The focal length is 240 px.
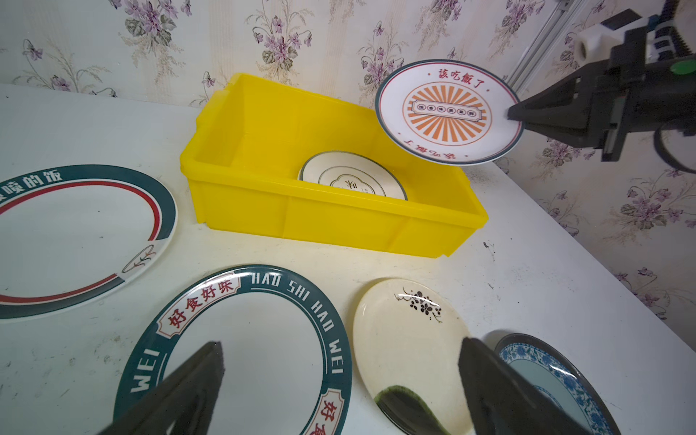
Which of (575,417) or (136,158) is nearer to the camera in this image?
(575,417)

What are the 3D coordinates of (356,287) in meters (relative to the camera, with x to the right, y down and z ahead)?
(0.017, 0.087, 0.309)

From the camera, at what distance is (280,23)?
467 millimetres

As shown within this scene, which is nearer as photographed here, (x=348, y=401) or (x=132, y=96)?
(x=348, y=401)

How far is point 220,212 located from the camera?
279 mm

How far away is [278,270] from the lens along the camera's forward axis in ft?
0.90

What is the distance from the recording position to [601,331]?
0.39 m

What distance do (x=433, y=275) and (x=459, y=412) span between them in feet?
0.51

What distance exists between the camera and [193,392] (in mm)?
77

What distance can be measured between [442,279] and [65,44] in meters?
0.67

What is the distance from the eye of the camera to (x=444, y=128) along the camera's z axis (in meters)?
0.30

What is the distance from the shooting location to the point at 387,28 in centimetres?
53.7

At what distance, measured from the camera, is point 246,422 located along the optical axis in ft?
0.64

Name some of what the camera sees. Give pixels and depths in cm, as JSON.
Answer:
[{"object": "lettered plate", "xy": [233, 339], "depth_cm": 22.8}]

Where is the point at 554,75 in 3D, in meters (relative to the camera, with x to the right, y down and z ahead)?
(0.562, -0.344, 0.649)

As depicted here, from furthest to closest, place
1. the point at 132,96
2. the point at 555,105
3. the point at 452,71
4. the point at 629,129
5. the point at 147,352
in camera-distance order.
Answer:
the point at 132,96, the point at 452,71, the point at 555,105, the point at 629,129, the point at 147,352

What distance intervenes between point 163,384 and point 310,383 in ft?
0.60

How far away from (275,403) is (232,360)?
0.170ft
